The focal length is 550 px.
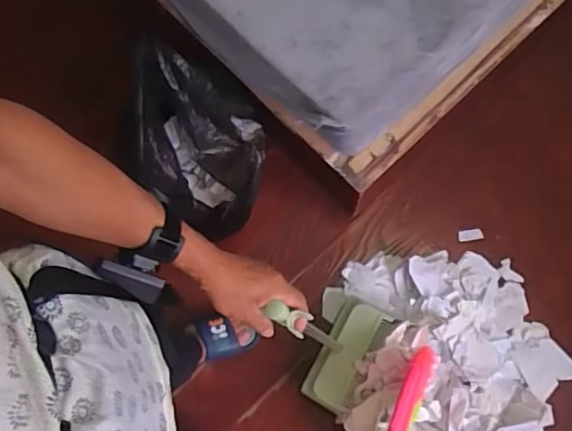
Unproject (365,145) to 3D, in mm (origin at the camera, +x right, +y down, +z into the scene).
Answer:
(172, -153, 1190)

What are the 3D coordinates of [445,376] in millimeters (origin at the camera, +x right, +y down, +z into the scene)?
(375, 378, 1280)

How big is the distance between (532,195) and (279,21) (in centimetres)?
83.4

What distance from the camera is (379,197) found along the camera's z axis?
4.676 ft

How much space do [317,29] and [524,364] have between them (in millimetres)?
926

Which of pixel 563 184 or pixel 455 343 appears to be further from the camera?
pixel 563 184

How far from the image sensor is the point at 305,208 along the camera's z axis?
4.657ft

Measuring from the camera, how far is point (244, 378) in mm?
1366

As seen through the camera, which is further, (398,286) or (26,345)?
(398,286)

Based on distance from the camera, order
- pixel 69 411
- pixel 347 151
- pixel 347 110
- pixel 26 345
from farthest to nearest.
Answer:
pixel 347 151, pixel 347 110, pixel 69 411, pixel 26 345

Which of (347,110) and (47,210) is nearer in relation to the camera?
(47,210)

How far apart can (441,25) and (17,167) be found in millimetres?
936

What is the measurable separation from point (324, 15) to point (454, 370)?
85.0 cm

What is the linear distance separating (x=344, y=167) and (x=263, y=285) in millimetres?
671

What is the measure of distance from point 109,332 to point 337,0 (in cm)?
89.2

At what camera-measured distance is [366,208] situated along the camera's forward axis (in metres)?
1.425

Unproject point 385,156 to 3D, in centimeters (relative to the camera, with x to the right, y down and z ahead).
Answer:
(22.3, -13.3, 122.5)

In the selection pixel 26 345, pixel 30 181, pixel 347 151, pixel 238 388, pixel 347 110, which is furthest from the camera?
pixel 238 388

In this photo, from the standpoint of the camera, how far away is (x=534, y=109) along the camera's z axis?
1.536m

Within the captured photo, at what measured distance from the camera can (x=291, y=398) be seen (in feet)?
4.454

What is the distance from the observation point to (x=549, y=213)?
1.460 meters

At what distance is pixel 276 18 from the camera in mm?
1122

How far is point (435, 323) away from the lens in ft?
4.287
